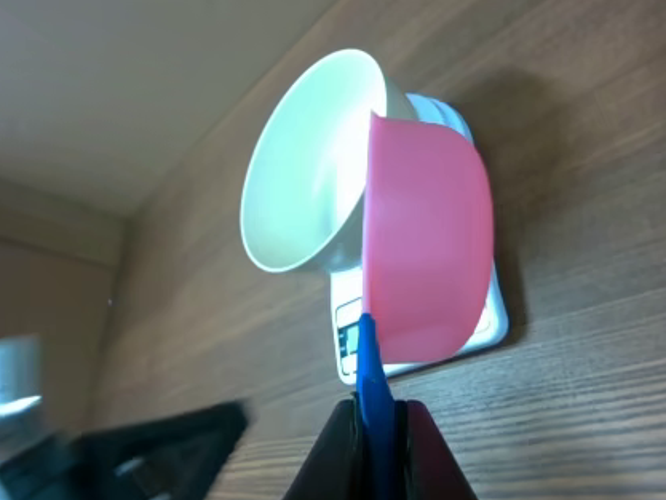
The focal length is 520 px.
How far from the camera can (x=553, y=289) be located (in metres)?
0.299

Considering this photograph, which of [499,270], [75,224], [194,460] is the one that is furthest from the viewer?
[75,224]

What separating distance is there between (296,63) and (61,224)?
60.5 centimetres

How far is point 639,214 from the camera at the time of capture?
0.883 ft

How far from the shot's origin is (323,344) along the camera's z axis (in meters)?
0.462

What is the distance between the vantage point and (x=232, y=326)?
609 millimetres

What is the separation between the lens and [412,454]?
0.232 ft

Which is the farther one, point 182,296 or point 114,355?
point 114,355

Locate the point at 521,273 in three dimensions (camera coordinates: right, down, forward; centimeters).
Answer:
(12.0, 1.5, 32.1)

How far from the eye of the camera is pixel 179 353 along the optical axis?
701 millimetres

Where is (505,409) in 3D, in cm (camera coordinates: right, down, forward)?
(10.4, 9.6, 30.4)

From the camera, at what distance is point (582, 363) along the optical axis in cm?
27.4

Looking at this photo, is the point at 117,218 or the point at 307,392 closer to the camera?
the point at 307,392

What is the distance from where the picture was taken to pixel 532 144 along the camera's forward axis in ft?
1.117

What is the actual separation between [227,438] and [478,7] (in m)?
0.381

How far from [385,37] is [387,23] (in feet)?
0.058

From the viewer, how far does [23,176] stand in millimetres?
964

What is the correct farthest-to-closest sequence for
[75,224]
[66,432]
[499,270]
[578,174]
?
[75,224] > [66,432] > [499,270] > [578,174]

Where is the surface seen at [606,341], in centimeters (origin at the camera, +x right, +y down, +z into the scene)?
(14.7, 4.9, 26.6)

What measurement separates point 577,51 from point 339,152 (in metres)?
0.196

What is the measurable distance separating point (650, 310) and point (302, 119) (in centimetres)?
28.9

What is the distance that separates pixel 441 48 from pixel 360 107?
0.362ft

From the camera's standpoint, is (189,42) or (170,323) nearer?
(189,42)
